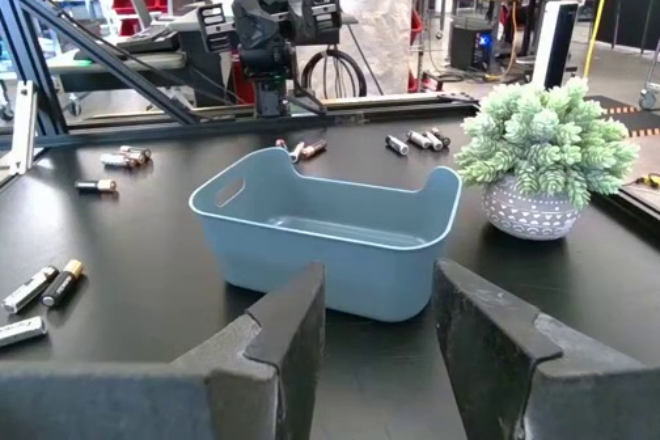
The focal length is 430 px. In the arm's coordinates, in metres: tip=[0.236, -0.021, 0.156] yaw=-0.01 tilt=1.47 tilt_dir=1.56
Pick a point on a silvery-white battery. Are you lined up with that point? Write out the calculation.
Silvery-white battery: at (5, 335)
Going straight down, the gripper lands: below the image
Offset right in the image ≈ -0.253 m
Offset up in the image ≈ 0.141 m
Image right, in the arm's axes = (cos(yaw), sin(yaw)) = (cos(-0.01), sin(-0.01)) = (1.000, -0.010)
Image up, in the arm's axes = (-sin(yaw), cos(yaw)) = (0.010, 1.000)
Move = offset right × image right + offset up × image up = -0.253 × (1.000, -0.010) + 0.141 × (0.010, 1.000) = (-0.252, 0.144) m
New position = tip + move = (0.236, -0.021) + (-0.252, 0.144) = (-0.016, 0.123) m
Length of the move = √((-0.252)² + 0.144²) = 0.290 m
Lined up (within 0.02 m)? 0.290 ≥ 0.02, so no
